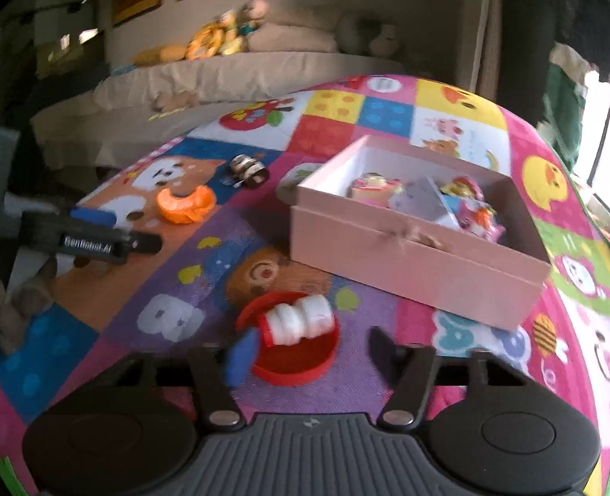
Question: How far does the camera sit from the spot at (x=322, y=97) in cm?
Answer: approximately 52.4 centimeters

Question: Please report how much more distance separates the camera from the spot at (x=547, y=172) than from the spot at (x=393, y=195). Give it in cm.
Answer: approximately 11.5 centimeters

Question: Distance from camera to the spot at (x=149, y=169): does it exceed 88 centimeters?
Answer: no

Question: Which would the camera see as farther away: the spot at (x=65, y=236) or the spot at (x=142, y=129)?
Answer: the spot at (x=142, y=129)

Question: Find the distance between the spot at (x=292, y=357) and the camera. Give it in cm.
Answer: approximately 16.9 centimeters

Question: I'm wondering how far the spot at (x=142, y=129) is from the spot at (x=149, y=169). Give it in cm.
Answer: approximately 90.9 centimeters

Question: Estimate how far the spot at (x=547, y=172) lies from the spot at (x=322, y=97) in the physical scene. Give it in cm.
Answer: approximately 47.3 centimeters

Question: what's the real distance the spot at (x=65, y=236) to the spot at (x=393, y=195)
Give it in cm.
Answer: approximately 29.8 centimeters

